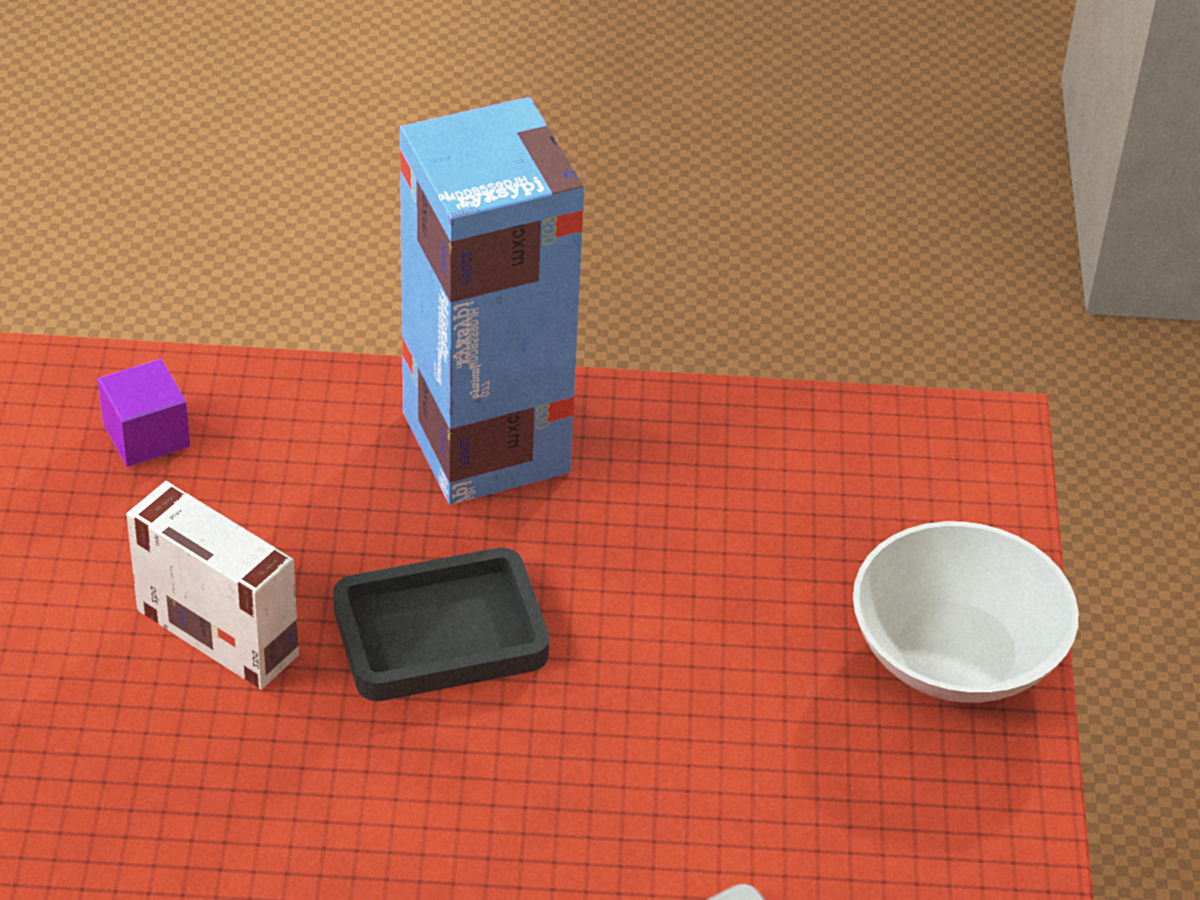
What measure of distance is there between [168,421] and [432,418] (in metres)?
0.143

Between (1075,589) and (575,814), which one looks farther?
(1075,589)

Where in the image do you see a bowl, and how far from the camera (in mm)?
[965,611], 1516 mm

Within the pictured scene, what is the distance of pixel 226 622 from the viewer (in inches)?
56.96

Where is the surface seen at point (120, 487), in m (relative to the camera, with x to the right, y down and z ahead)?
(-0.257, 0.020, 1.558)

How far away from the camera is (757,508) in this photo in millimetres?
1567

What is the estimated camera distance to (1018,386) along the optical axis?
8.819 ft

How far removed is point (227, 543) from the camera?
1433 millimetres

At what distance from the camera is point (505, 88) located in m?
2.958

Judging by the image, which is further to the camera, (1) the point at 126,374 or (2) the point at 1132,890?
(2) the point at 1132,890

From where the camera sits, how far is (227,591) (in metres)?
1.428

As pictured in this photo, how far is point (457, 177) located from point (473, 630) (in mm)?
235

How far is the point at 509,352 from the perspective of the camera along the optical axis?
1493 millimetres

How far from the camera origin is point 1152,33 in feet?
8.248

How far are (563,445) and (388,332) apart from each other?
1162 mm

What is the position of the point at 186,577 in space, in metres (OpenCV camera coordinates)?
(-0.205, 0.063, 1.445)

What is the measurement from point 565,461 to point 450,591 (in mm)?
106

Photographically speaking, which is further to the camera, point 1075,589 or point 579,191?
point 1075,589
